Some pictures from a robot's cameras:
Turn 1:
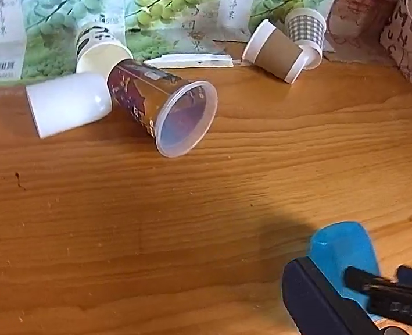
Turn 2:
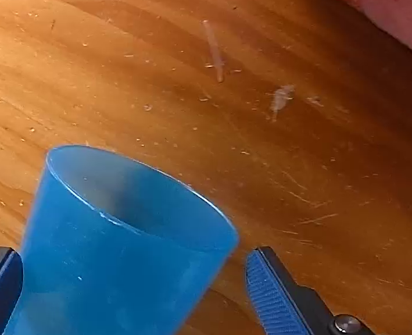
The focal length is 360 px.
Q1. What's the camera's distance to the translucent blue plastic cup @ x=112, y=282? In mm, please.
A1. 96 millimeters

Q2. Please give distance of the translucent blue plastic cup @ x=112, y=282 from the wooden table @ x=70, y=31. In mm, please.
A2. 110 millimeters

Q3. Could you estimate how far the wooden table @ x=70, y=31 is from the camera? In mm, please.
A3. 143 millimeters

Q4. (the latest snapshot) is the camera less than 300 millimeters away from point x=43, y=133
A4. Yes

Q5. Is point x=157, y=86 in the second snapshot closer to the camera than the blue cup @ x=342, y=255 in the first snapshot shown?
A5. Yes

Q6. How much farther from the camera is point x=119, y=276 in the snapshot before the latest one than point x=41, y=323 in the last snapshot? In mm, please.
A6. 212 millimeters

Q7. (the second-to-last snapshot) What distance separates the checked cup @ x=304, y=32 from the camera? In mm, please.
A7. 513 millimeters

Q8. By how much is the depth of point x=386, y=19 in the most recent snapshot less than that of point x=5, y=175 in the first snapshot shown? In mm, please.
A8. 211 millimeters

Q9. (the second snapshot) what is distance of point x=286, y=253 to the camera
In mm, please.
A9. 156 millimeters

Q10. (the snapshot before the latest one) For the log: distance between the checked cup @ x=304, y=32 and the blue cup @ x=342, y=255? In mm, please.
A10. 352 millimeters

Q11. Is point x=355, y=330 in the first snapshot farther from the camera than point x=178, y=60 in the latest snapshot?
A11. No

